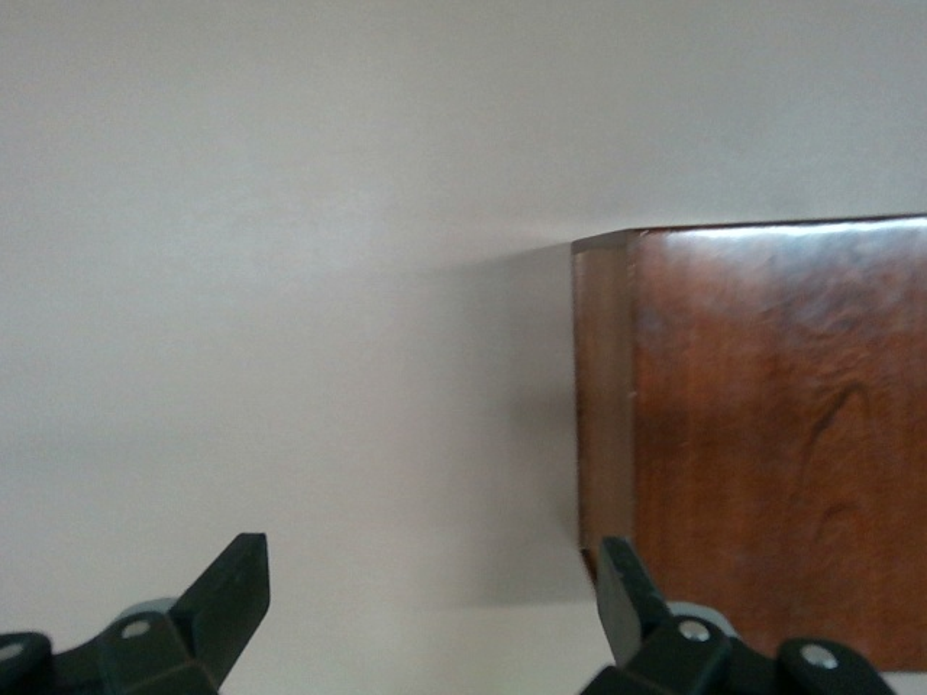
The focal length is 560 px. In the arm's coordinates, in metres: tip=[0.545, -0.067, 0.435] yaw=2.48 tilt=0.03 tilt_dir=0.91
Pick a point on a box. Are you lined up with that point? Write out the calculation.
Box: pixel (752, 433)
Spot straight below the gripper: (458, 365)
Error right in the image ≈ 0.211 m
Error up in the image ≈ -0.025 m
Image right, in the arm's axes = (cos(yaw), sin(yaw)) = (cos(2.48), sin(2.48)) = (-0.789, 0.614)
Image up, in the arm's axes = (-sin(yaw), cos(yaw)) = (-0.614, -0.789)
Move = error right * image right + error up * image up = 0.211 * (-0.789, 0.614) + (-0.025) * (-0.614, -0.789) = (-0.151, 0.149) m
Target = tip + move = (0.545, -0.067) + (-0.151, 0.149) = (0.394, 0.082) m
Length of the move = sqrt((-0.151)^2 + 0.149^2) = 0.212 m
Lined up (within 0.02 m)? 0.212 >= 0.02, so no
